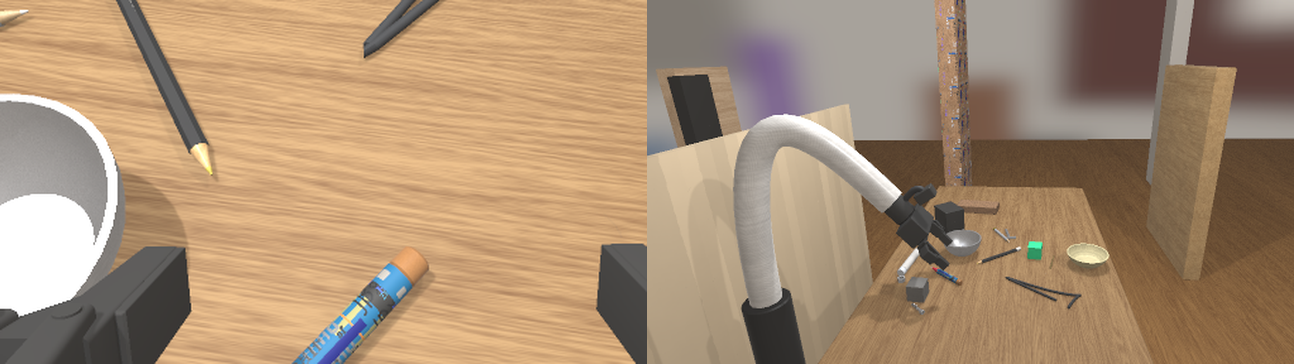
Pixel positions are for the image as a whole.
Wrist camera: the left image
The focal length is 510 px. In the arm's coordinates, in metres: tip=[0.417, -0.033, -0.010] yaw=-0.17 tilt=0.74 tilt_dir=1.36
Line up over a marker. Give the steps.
Marker: pixel (355, 322)
Going straight down, the gripper lands at: (385, 329)
Error right in the picture ~ -0.010 m
Error up in the picture ~ 0.000 m
Picture right, in the arm's axes = (cos(yaw), sin(yaw)) = (cos(-0.17), sin(-0.17)) = (0.986, -0.169)
Picture up, in the arm's axes = (-sin(yaw), cos(yaw)) = (0.169, 0.986)
Move = error right * picture right + error up * picture up = -0.010 * (0.986, -0.169) + 0.000 * (0.169, 0.986) = (-0.010, 0.002) m
Target = tip + move = (0.417, -0.033) + (-0.010, 0.002) = (0.407, -0.031) m
Distance to move = sqrt((-0.010)**2 + 0.002**2) = 0.010 m
Lined up before moving (within 0.02 m)? 0.010 < 0.02, so yes
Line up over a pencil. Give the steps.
Pencil: pixel (161, 71)
Going straight down, the gripper lands at: (385, 329)
Error right in the picture ~ -0.102 m
Error up in the picture ~ 0.107 m
Picture right, in the arm's axes = (cos(yaw), sin(yaw)) = (cos(-0.17), sin(-0.17)) = (0.986, -0.169)
Picture up, in the arm's axes = (-sin(yaw), cos(yaw)) = (0.169, 0.986)
Move = error right * picture right + error up * picture up = -0.102 * (0.986, -0.169) + 0.107 * (0.169, 0.986) = (-0.082, 0.123) m
Target = tip + move = (0.417, -0.033) + (-0.082, 0.123) = (0.335, 0.090) m
Distance to move = sqrt((-0.082)**2 + 0.123**2) = 0.148 m
Lined up before moving (within 0.02 m)? 0.148 >= 0.02, so no
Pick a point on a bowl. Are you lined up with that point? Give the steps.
Bowl: pixel (20, 206)
Going straight down, the gripper lands at: (385, 329)
Error right in the picture ~ -0.142 m
Error up in the picture ~ 0.044 m
Picture right, in the arm's axes = (cos(yaw), sin(yaw)) = (cos(-0.17), sin(-0.17)) = (0.986, -0.169)
Picture up, in the arm's axes = (-sin(yaw), cos(yaw)) = (0.169, 0.986)
Move = error right * picture right + error up * picture up = -0.142 * (0.986, -0.169) + 0.044 * (0.169, 0.986) = (-0.133, 0.067) m
Target = tip + move = (0.417, -0.033) + (-0.133, 0.067) = (0.284, 0.034) m
Distance to move = sqrt((-0.133)**2 + 0.067**2) = 0.149 m
Lined up (within 0.02 m)? 0.149 >= 0.02, so no
